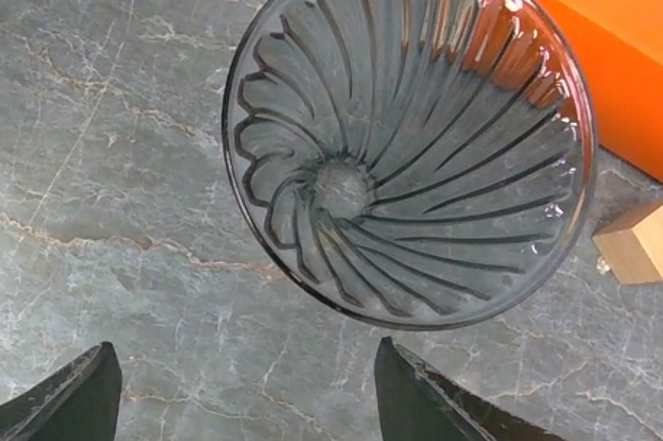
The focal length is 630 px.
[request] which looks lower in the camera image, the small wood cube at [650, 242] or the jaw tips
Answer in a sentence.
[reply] In the camera image, the jaw tips appear lower than the small wood cube at [650, 242].
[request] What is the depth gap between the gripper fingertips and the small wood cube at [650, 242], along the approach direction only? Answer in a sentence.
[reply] The forward offset of the small wood cube at [650, 242] from the gripper's fingertips along the gripper's pointing direction is 8.8 centimeters.
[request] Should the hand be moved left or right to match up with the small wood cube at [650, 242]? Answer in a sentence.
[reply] Compared with the jaws, the small wood cube at [650, 242] is off to the right.
